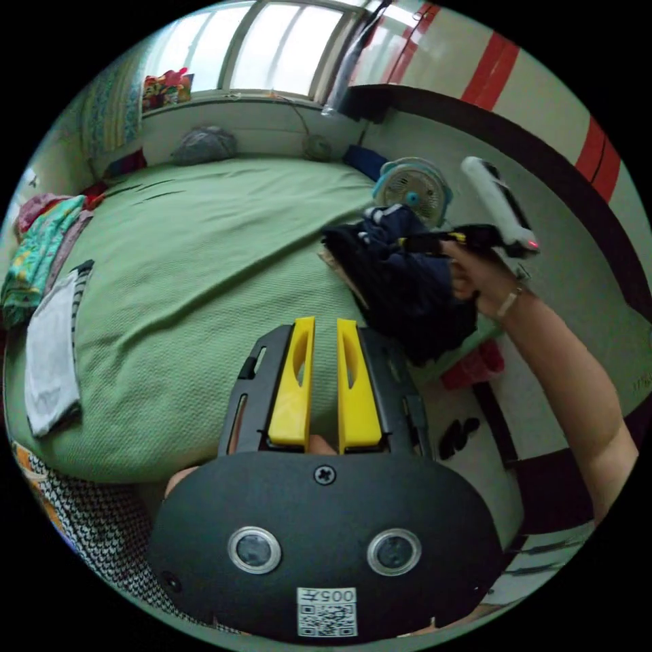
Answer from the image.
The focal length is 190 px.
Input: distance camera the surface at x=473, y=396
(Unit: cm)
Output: 102.4
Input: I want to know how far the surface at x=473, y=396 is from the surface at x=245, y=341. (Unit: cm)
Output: 139.1
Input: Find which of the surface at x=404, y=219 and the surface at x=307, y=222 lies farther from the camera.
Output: surface at x=307, y=222
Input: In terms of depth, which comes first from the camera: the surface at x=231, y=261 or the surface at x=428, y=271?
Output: surface at x=428, y=271
